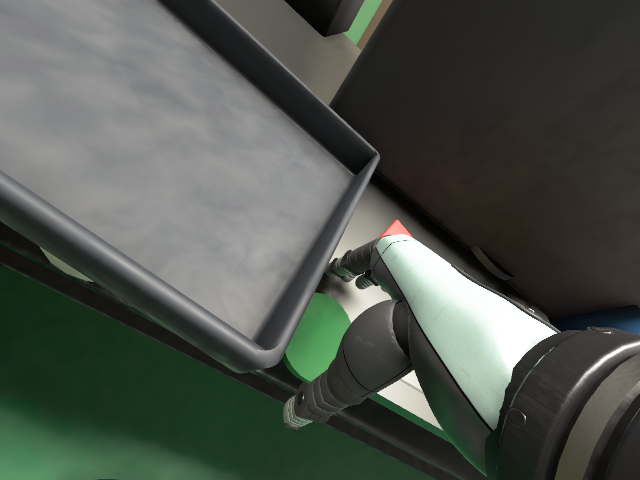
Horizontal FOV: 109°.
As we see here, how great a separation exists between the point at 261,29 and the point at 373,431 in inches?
43.45

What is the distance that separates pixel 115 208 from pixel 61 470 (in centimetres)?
91.3

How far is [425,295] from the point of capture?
0.08 m

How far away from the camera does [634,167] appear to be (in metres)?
0.28

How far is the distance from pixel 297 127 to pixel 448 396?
0.34 m

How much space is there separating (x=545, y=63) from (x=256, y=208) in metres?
0.35

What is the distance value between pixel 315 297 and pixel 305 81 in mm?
426

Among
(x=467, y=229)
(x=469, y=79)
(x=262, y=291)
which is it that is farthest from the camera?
(x=467, y=229)

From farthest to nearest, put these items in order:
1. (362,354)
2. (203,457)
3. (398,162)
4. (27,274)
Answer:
(203,457), (27,274), (398,162), (362,354)

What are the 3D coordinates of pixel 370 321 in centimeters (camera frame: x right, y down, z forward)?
(2.1, 3.4, 9.6)

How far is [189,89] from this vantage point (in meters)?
0.25

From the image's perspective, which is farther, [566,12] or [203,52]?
[203,52]

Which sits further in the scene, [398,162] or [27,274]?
[27,274]

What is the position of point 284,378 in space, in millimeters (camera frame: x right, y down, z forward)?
(-104, 406, 665)

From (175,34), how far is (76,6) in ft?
0.29

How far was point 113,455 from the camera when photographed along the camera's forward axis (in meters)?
0.64

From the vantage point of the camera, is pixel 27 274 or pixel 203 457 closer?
pixel 27 274

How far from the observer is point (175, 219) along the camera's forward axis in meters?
0.17

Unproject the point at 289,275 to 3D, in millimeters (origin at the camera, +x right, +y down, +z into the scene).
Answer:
(-27, 31, 201)

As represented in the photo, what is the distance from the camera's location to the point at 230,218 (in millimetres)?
197

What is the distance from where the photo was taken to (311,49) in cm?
54.3

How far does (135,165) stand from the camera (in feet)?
0.57

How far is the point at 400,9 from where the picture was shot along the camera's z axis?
0.25 m
